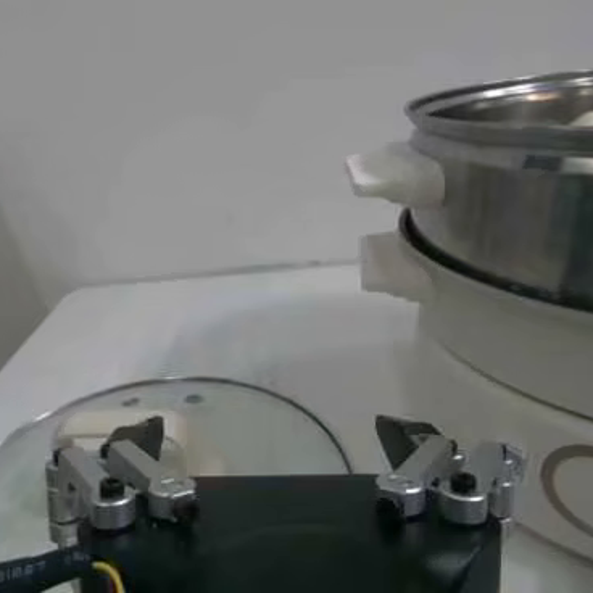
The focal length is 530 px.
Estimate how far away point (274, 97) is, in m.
0.602
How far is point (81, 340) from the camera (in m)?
0.567
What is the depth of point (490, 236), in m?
0.244
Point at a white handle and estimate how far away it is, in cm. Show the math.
Location: (393, 173)
Edge pixels: (348, 174), (442, 174)
Size in the image = 442 - 348 = 94 px
Real size ≈ 5.0 cm
Depth = focal length · real size / size in the image = 530 · 5.0 / 94 = 28.2 cm
